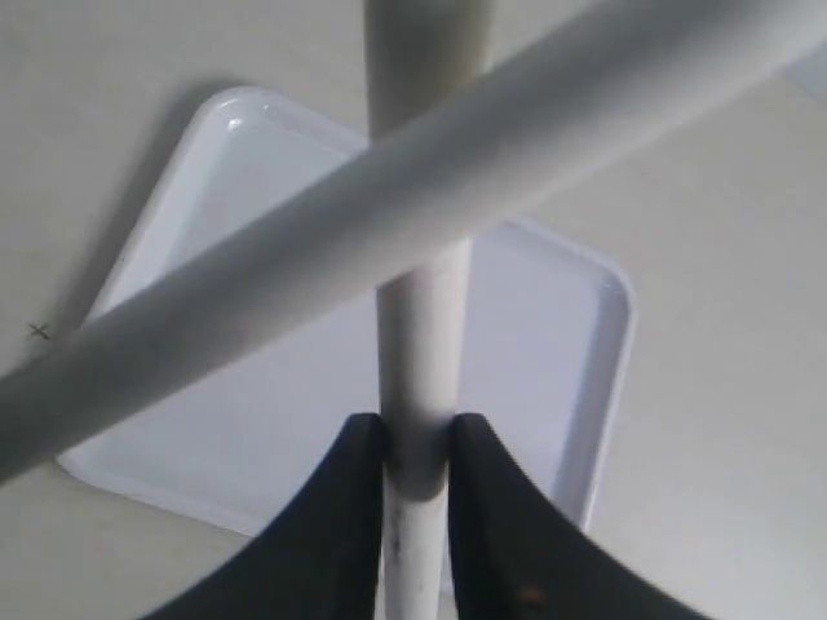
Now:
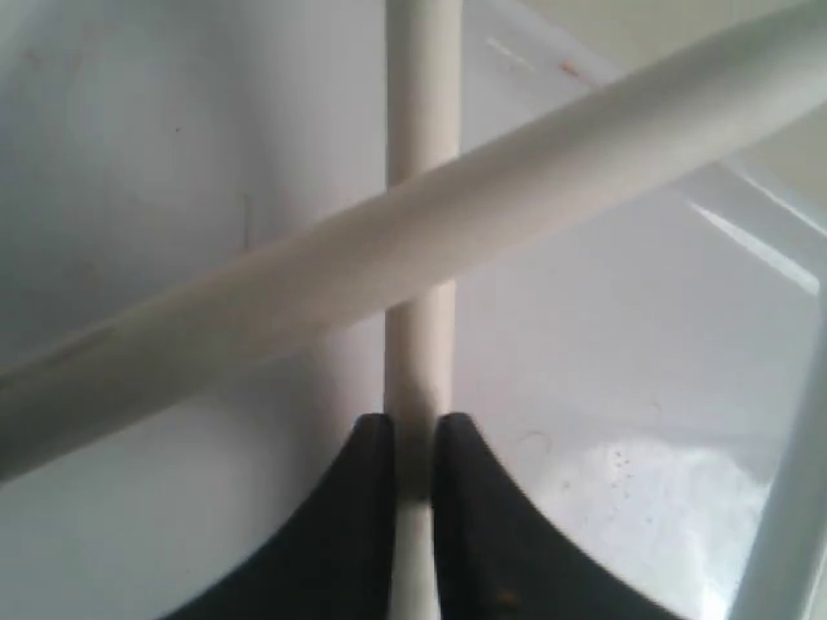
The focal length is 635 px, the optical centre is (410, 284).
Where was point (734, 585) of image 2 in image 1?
[562, 450]
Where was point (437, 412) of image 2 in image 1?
moved
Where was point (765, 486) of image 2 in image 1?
[574, 395]
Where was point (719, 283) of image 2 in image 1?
[532, 289]
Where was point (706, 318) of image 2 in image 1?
[527, 307]
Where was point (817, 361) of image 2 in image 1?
[596, 328]
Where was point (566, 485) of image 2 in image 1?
[459, 392]
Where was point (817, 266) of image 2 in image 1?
[587, 278]
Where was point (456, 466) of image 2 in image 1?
on the gripper
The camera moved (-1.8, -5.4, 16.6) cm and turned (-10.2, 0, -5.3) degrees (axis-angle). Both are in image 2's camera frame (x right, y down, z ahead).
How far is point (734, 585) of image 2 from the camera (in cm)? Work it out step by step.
Same point in image 1: (562, 450)
Lens distortion: small
With the camera's turn undone = (562, 450) rotated by (10.2, 0, 5.3) degrees = (547, 346)
Shift in y = 346 − 585 = -239 px
Pixels from centre = 346 − 284 = 62 px
Depth = (focal length × move down − pixels from centre × move ahead) / shift = (635 × (-5.4) − 62 × 16.6) / (-239) = (-3429 − 1029.2) / (-239) = -4458.2 / (-239) = 18.7 cm
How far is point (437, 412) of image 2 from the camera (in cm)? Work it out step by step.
Same point in image 1: it moved, so can't triangulate
Depth by eye ≈ 11.5 cm
